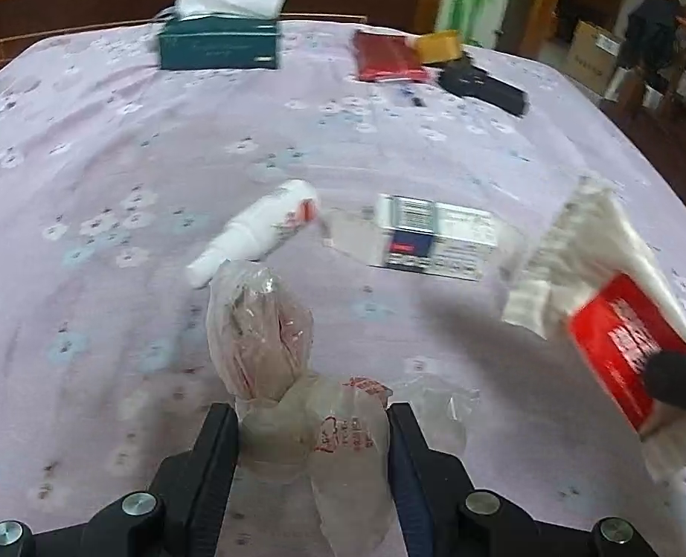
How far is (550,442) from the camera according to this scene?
0.22 meters

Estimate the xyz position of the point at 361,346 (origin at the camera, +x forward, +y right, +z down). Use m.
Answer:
(0.254, 0.011, 0.038)

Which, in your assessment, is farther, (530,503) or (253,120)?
(253,120)

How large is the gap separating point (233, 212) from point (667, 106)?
328.6 centimetres

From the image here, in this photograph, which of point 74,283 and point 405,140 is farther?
point 405,140

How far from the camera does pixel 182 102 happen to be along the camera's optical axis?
0.42 m

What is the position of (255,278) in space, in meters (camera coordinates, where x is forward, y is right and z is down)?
(0.124, -0.024, 0.000)

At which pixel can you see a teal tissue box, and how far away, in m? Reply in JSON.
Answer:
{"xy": [218, 38], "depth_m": 0.459}

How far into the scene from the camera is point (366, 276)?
0.29 metres

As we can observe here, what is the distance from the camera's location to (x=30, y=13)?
0.65 metres

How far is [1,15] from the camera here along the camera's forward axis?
0.64 metres

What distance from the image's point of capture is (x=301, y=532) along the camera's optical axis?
180 mm

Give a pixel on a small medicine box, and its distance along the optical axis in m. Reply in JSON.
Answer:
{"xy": [437, 239], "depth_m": 0.277}

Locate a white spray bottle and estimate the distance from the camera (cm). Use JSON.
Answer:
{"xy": [251, 239], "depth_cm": 26.9}

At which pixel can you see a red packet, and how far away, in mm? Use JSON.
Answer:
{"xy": [385, 56], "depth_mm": 529}

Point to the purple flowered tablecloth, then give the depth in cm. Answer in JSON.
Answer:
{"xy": [91, 161], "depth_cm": 34.1}

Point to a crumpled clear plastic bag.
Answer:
(260, 340)

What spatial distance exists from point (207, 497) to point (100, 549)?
25 mm

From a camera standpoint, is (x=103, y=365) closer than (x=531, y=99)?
Yes

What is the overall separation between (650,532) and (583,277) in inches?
6.40

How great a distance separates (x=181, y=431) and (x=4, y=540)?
153 millimetres

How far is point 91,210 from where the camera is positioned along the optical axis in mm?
302

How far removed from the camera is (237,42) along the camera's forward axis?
466mm
